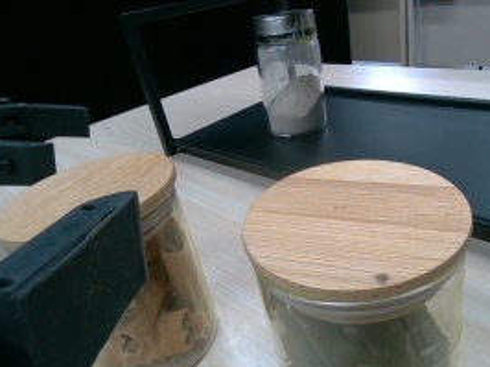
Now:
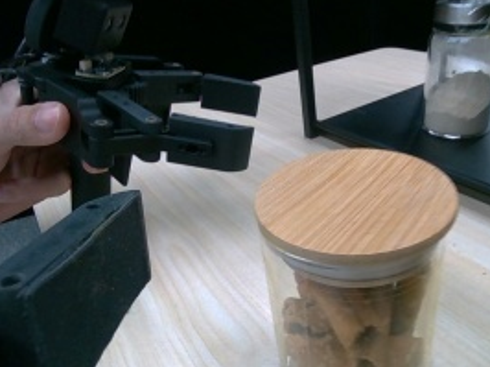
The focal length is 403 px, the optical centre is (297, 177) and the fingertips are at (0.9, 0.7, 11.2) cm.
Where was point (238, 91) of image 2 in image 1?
[65, 115]
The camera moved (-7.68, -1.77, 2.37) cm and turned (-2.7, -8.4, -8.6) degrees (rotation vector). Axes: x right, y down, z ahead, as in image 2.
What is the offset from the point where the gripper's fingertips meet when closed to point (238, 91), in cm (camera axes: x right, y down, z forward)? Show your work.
In image 1: (65, 115)
Lens distortion: small
With the camera's turn undone = (65, 115) rotated by (2.7, 8.4, 8.6) degrees = (148, 72)
Parallax in x = 148 − 238 = -90 px
Pixels from centre = 148 − 297 = -149 px
Depth = (focal length × move right − pixels from centre × move ahead) ÷ parallax = (403 × (-7.68) − (-149) × 2.37) ÷ (-90) = (-3095.04 − (-353.13)) ÷ (-90) = -2741.91 ÷ (-90) = 30.5 cm
Right of the camera = (x − centre x) × depth ÷ focal length = (238 − 297) × 30.5 ÷ 403 = -4.5 cm
Down from the camera = (y − centre y) × depth ÷ focal length = (91 − 177) × 30.5 ÷ 403 = -6.5 cm
From the fingertips = (right, down, depth) − fingertips = (-4.5, -6.5, 30.5) − (0.9, 0.7, 11.2) = (-5.4, -7.2, 19.3) cm
Between the fingers? no
